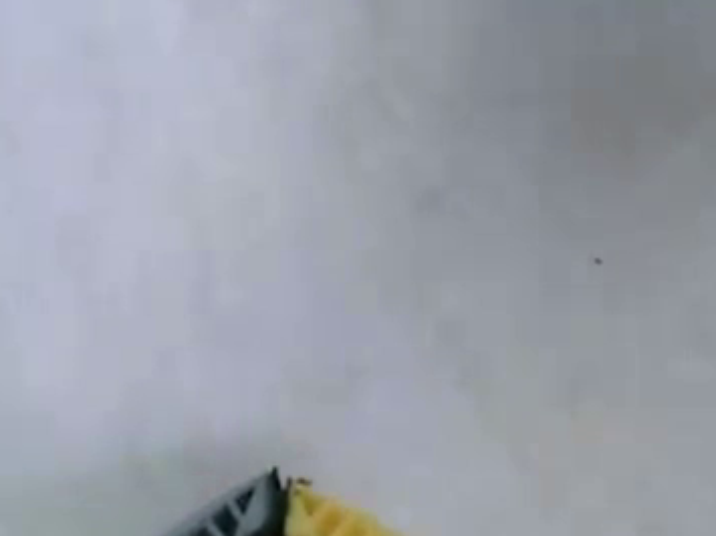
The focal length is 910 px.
For this image, determine the depth of the point at (543, 89).
Approximately 14.3 cm.
For this image, determine the depth of the point at (63, 325).
Approximately 13.9 cm.
For this image, determine the depth of the point at (470, 309).
Approximately 13.7 cm.
For this image, determine the depth of the point at (444, 55).
Approximately 14.4 cm.
For this image, determine the depth of the point at (17, 103).
Approximately 14.6 cm.
For this image, determine the depth of the point at (81, 424).
Approximately 13.6 cm.
Compute the depth of the point at (208, 13) in camera coordinates.
Approximately 14.7 cm.
